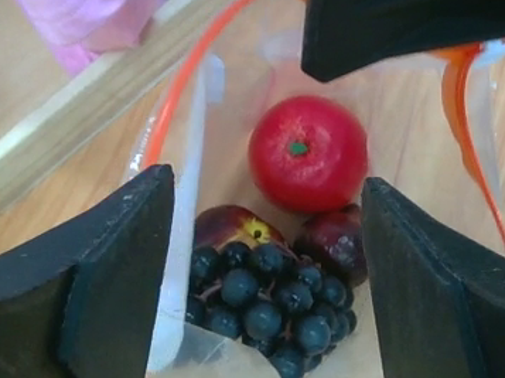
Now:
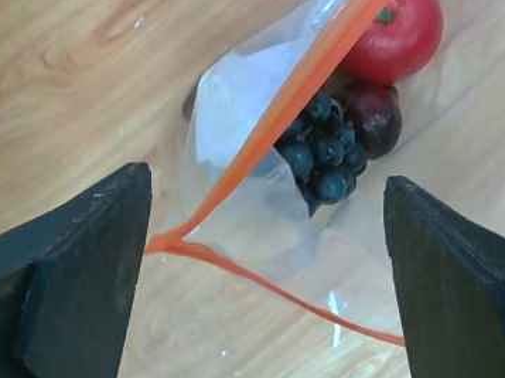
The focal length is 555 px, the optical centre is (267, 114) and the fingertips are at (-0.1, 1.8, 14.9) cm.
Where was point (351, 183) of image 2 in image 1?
[343, 321]
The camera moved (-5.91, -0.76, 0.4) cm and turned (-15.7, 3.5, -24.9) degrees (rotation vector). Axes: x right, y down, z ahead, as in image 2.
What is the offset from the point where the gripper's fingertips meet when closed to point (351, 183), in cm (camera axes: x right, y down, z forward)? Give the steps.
Same point in image 1: (343, 321)
Lens distortion: small
With the camera's turn undone = (343, 321) rotated by (15.7, -3.5, 24.9) degrees = (249, 169)
Disparity in x = 249 - 351 = -102 px
Pixels from centre = 249 - 267 = -18 px
Depth = (focal length * move right - pixels from centre * move ahead) / disparity = (555 * (-5.91) - (-18) * 0.4) / (-102) = (-3280.05 - (-7.2)) / (-102) = -3272.85 / (-102) = 32.1 cm
Right of the camera = (x - centre x) * depth / focal length = (351 - 267) * 32.1 / 555 = 4.9 cm
Down from the camera = (y - centre y) * depth / focal length = (183 - 114) * 32.1 / 555 = 4.0 cm
From the fingertips = (right, down, depth) - fingertips = (4.9, 4.0, 32.1) - (-0.1, 1.8, 14.9) = (5.0, 2.2, 17.2) cm
Between the fingers? no
